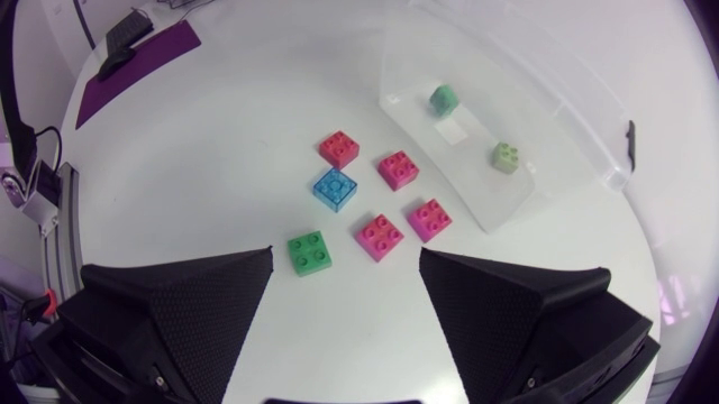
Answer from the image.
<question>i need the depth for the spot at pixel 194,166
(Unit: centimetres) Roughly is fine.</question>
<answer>About 27 centimetres.</answer>
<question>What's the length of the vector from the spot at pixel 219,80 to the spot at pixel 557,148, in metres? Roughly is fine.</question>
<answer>About 0.44 metres.</answer>
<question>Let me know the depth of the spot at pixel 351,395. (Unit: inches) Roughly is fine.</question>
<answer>About 7 inches.</answer>
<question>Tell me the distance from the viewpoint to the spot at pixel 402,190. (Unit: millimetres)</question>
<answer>About 276 millimetres.</answer>
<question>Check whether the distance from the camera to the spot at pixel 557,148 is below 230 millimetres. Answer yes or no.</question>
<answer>Yes.</answer>
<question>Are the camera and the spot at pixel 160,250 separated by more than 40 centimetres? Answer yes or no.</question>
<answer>No.</answer>
